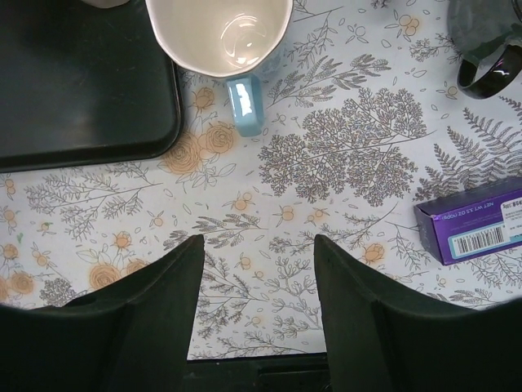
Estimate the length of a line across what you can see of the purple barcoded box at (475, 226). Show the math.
Real span ≈ 5.6 cm
Endpoints: (465, 191), (484, 255)
Span in the image = √((484 − 465)² + (255 − 191)²) = 67 px
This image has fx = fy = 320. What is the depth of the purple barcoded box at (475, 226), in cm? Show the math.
Depth = focal length × real span ÷ span in the image = 320 × 5.6 ÷ 67 = 26.7 cm
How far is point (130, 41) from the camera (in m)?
0.293
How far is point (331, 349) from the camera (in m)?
0.114
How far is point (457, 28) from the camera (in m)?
0.248
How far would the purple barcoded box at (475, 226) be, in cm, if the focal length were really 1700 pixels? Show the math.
Depth = focal length × real span ÷ span in the image = 1700 × 5.6 ÷ 67 = 142.1 cm
